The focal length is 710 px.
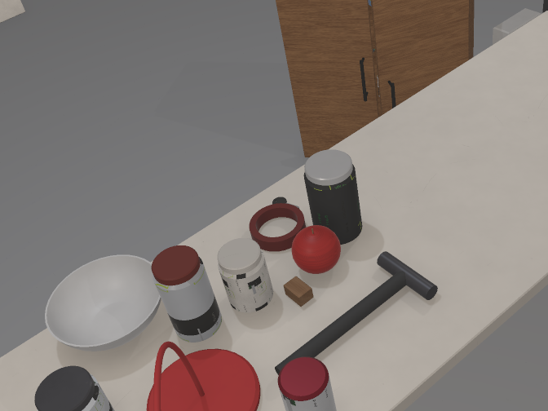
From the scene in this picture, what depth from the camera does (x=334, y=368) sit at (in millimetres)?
1048

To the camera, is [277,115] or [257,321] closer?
[257,321]

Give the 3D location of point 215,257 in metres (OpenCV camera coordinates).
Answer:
(-0.103, 0.092, 1.266)

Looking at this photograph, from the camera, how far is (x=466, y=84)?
152.6 centimetres

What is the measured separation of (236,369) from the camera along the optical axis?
3.468 ft

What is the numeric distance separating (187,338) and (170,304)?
3.23 inches

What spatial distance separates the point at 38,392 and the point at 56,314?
206 mm

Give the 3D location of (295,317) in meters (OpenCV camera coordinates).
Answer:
(0.035, 0.179, 1.132)

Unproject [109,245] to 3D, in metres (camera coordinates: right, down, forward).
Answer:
(-0.549, 0.135, 2.404)

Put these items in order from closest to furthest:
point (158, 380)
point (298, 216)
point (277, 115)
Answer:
1. point (158, 380)
2. point (298, 216)
3. point (277, 115)

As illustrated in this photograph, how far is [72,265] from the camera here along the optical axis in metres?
2.364

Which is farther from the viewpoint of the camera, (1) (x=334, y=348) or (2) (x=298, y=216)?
(2) (x=298, y=216)

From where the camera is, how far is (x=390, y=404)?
3.236 ft

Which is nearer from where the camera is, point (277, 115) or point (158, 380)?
point (158, 380)

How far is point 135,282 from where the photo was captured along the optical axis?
1225 mm

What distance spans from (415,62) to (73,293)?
4.204ft

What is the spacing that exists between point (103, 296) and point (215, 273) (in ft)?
0.639

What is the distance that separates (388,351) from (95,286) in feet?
1.685

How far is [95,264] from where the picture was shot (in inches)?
48.28

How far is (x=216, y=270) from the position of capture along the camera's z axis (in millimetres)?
1242

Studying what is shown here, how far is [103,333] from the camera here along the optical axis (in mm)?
1175

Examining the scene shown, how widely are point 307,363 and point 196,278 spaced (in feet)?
0.747

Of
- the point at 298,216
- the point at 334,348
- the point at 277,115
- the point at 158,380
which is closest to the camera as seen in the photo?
the point at 158,380
